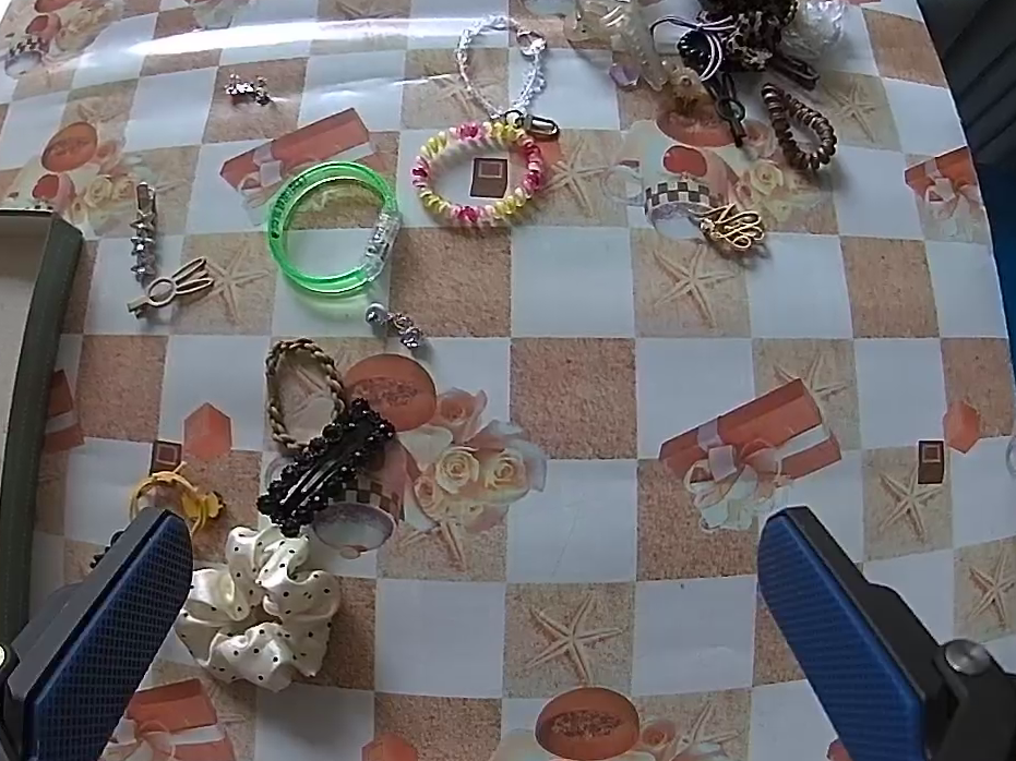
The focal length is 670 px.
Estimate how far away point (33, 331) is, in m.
0.337
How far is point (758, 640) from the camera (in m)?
0.302
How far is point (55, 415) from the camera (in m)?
0.357
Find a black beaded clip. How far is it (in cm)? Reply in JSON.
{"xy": [323, 468], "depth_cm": 32.8}
